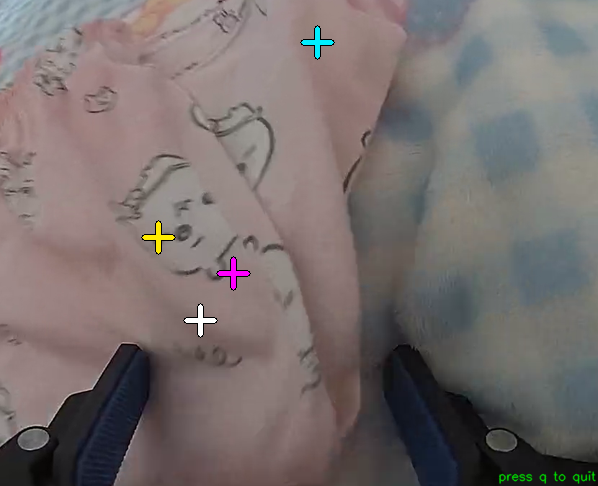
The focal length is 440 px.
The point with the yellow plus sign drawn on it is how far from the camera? 0.114 m
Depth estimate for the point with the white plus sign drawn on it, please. 0.104 m
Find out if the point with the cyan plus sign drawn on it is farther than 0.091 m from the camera yes
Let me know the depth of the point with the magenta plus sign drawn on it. 0.103 m
